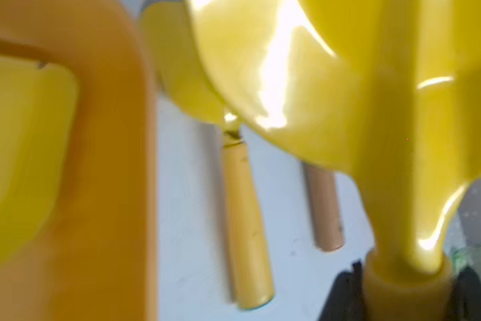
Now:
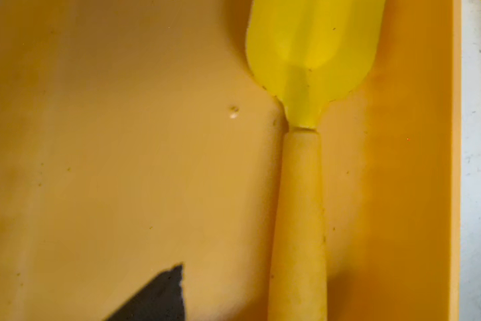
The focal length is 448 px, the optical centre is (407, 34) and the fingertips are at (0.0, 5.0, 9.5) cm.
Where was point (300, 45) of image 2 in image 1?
out of view
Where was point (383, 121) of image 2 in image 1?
[68, 273]
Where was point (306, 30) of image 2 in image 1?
out of view
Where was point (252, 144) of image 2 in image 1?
out of view
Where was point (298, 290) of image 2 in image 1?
out of view
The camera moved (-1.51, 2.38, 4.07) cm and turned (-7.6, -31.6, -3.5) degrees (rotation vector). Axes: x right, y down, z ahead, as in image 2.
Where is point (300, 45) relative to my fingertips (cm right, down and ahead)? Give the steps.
In image 1: out of view, so can't triangulate
Depth by eye ≈ 21.4 cm
Right of the camera = (x − centre x) × depth ÷ focal length = (300 − 407) × 21.4 ÷ 448 = -5.1 cm
Down from the camera = (y − centre y) × depth ÷ focal length = (45 − 34) × 21.4 ÷ 448 = 0.5 cm
Offset = (right, down, depth) − fingertips = (-5.1, 0.5, 21.4) − (0.0, 5.0, 9.5) = (-5.1, -4.5, 11.9) cm
Between the fingers? no
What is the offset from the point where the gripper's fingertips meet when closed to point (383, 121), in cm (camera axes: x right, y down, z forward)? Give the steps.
In image 1: (68, 273)
Lens distortion: small, but non-square pixels can throw off triangulation
Depth by eye ≈ 23.0 cm
Right of the camera ≈ -1.3 cm
Down from the camera ≈ 4.2 cm
Offset = (right, down, depth) − fingertips = (-1.3, 4.2, 23.0) − (0.0, 5.0, 9.5) = (-1.3, -0.8, 13.5) cm
Between the fingers? no
